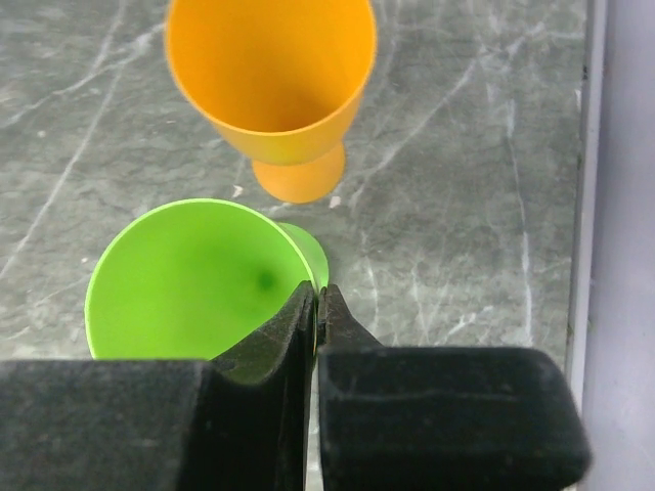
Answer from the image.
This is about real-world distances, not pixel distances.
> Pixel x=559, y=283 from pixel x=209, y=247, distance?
approximately 27.8cm
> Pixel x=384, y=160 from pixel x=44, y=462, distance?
approximately 31.3cm
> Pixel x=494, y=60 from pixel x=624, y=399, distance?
approximately 28.7cm
